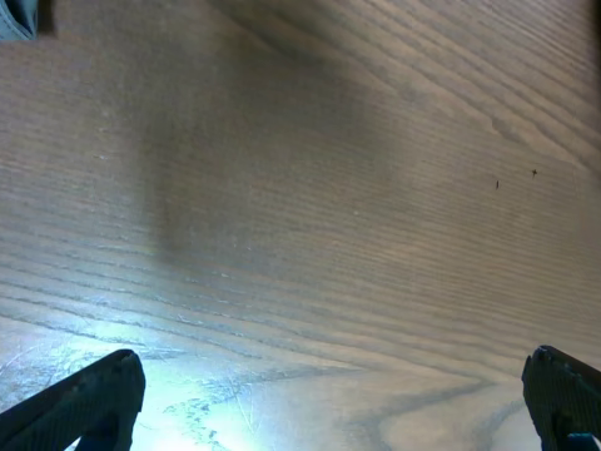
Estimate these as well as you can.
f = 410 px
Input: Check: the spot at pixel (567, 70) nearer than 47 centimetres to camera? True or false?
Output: true
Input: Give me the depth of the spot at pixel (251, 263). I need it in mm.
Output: about 241 millimetres
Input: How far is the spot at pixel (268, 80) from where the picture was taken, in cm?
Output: about 24.5 centimetres
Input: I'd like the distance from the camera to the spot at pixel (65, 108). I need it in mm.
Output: about 216 millimetres
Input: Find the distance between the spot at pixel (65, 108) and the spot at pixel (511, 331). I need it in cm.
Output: about 32.2 centimetres
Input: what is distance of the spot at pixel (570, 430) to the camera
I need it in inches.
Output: about 2.9 inches
